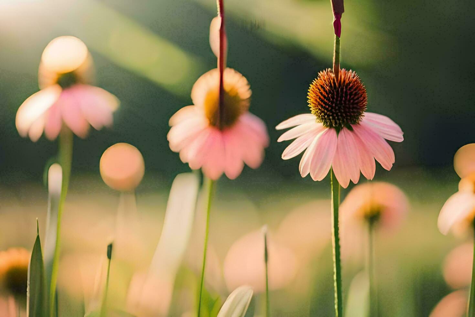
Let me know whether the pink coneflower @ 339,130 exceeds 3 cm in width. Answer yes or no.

Yes.

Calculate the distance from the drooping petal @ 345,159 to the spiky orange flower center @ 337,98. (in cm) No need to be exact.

About 4 cm.

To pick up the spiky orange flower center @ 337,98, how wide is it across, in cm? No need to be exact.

About 4 cm.

